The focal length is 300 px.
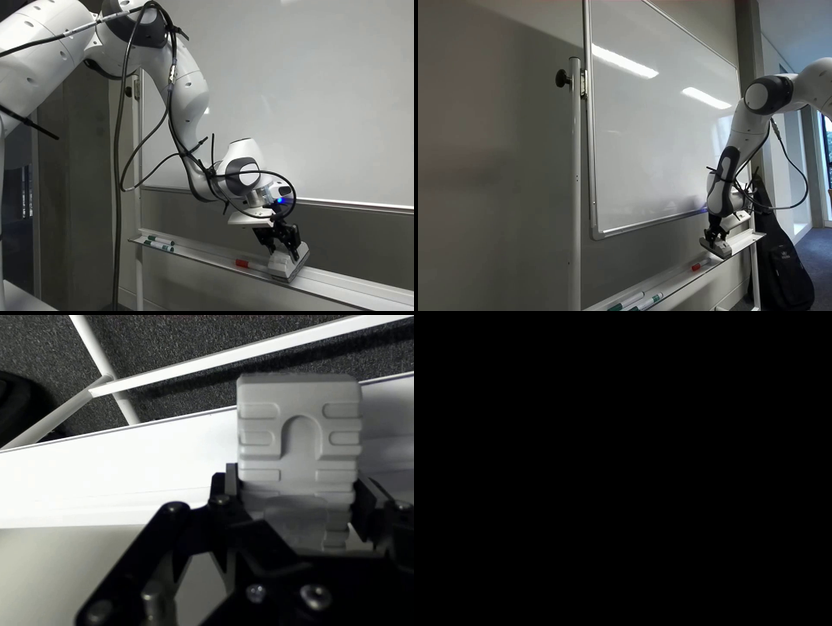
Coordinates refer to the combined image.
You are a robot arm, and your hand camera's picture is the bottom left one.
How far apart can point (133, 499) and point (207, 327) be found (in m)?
0.677

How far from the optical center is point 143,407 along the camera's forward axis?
1.062 meters

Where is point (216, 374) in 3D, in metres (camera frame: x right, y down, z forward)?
(0.031, -0.296, 0.908)

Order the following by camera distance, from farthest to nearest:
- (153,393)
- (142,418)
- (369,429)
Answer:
(142,418)
(153,393)
(369,429)

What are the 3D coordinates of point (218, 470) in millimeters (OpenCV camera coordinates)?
(10, 0, 257)

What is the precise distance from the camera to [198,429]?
241mm

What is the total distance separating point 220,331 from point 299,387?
2.521 ft

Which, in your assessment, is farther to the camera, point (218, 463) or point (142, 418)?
point (142, 418)

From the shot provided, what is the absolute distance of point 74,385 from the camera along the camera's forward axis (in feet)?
3.575

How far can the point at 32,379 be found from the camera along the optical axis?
3.707 ft

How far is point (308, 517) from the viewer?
6.00 inches

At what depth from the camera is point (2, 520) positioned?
40.0 cm

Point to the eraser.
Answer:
(300, 452)

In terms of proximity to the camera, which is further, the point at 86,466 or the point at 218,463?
the point at 86,466

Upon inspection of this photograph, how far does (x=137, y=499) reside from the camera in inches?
12.11

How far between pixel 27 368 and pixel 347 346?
3.542 ft

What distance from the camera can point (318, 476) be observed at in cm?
14.7

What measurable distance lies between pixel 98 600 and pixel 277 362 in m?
0.857
